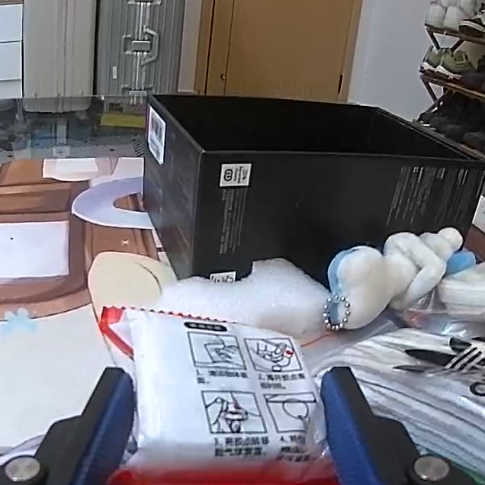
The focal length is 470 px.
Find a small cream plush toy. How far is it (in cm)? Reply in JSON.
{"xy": [369, 277], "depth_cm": 20.0}
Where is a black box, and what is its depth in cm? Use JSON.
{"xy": [242, 178], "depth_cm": 19.5}
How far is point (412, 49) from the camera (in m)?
2.128
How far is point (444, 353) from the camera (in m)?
0.150
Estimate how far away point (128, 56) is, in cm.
174.0
